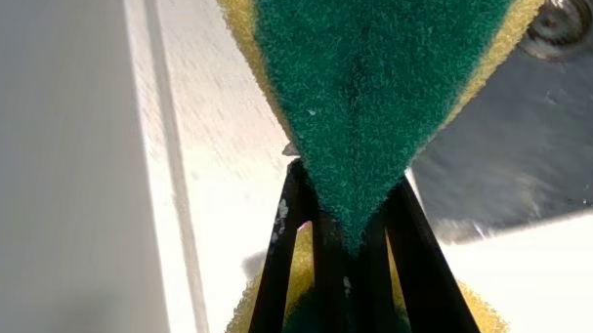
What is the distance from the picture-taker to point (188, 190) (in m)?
0.427

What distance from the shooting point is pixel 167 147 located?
16.31 inches

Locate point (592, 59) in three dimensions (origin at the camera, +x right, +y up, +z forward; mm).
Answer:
(325, 118, 708)

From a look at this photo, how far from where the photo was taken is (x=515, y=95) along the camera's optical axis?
697mm

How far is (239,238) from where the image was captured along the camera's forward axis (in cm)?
41.8

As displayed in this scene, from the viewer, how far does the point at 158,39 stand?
18.18 inches

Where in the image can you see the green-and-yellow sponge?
(369, 43)

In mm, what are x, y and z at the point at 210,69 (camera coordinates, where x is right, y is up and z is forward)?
(-62, 68, 456)

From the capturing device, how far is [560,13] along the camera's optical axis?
731 millimetres

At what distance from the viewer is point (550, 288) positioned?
39.5 centimetres

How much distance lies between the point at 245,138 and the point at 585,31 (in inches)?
18.73

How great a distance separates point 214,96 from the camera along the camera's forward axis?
1.473 ft

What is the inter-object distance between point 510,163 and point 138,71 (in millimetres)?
410

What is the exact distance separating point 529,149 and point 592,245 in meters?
0.282
